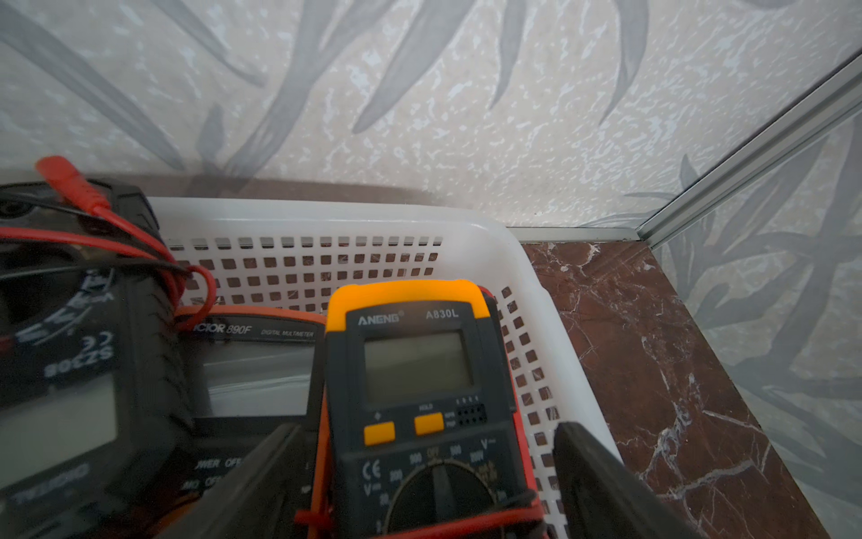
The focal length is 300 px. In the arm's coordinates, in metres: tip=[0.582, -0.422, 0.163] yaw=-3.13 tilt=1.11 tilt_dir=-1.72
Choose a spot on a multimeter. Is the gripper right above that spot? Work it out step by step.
Multimeter: pixel (429, 444)
Going straight down, the gripper lands at: (422, 442)
Gap right in the picture ≈ 0.003 m
Gap up in the picture ≈ 0.000 m
Picture right, in the arm's axes = (cos(yaw), sin(yaw)) = (cos(-3.13), sin(-3.13)) = (-1.000, -0.012)
Picture up, in the arm's axes = (-sin(yaw), cos(yaw)) = (0.012, -1.000)
Move = gap right * picture right + gap up * picture up = 0.003 * (-1.000, -0.012) + 0.000 * (0.012, -1.000) = (-0.003, 0.000) m
Target = tip + move = (0.582, -0.422) + (-0.003, 0.000) = (0.579, -0.422) m
Distance to move = sqrt((-0.003)^2 + 0.000^2) = 0.003 m
Lined up (within 0.02 m)? 0.003 < 0.02, so yes
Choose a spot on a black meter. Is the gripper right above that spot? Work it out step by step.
Black meter: pixel (94, 399)
Going straight down, the gripper lands at: (422, 442)
Gap right in the picture ≈ -0.091 m
Gap up in the picture ≈ 0.006 m
Picture right, in the arm's axes = (cos(yaw), sin(yaw)) = (cos(-3.13), sin(-3.13)) = (-1.000, -0.012)
Picture up, in the arm's axes = (-sin(yaw), cos(yaw)) = (0.012, -1.000)
Move = gap right * picture right + gap up * picture up = -0.091 * (-1.000, -0.012) + 0.006 * (0.012, -1.000) = (0.091, -0.005) m
Target = tip + move = (0.582, -0.422) + (0.091, -0.005) = (0.673, -0.427) m
Distance to move = sqrt(0.091^2 + (-0.005)^2) = 0.091 m
Lined up (within 0.02 m)? 0.091 >= 0.02, so no
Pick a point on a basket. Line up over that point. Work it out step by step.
Basket: pixel (279, 251)
Going straight down, the gripper lands at: (422, 442)
Gap right in the picture ≈ -0.073 m
Gap up in the picture ≈ 0.096 m
Picture right, in the arm's axes = (cos(yaw), sin(yaw)) = (cos(-3.13), sin(-3.13)) = (-1.000, -0.012)
Picture up, in the arm's axes = (-sin(yaw), cos(yaw)) = (0.012, -1.000)
Move = gap right * picture right + gap up * picture up = -0.073 * (-1.000, -0.012) + 0.096 * (0.012, -1.000) = (0.074, -0.095) m
Target = tip + move = (0.582, -0.422) + (0.074, -0.095) = (0.656, -0.517) m
Distance to move = sqrt(0.074^2 + (-0.095)^2) = 0.120 m
Lined up already (within 0.02 m)? 0.120 >= 0.02, so no
